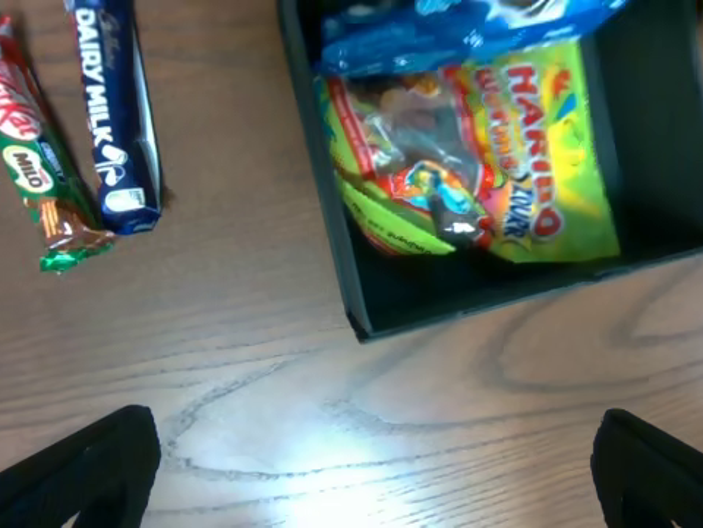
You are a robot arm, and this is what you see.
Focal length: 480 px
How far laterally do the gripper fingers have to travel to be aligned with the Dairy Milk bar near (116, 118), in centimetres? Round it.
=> left: 14 centimetres
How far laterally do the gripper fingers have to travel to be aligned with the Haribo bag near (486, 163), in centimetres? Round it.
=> right: 7 centimetres
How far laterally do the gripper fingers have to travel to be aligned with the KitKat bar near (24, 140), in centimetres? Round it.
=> left: 18 centimetres
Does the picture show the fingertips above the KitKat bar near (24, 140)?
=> no
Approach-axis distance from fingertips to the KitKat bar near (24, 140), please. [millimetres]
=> 177 millimetres
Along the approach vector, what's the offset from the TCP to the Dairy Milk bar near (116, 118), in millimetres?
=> 189 millimetres
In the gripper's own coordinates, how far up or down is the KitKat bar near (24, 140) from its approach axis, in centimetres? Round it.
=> up: 2 centimetres
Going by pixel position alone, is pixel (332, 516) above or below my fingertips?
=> below
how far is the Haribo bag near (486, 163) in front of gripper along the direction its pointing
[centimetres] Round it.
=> 20 centimetres
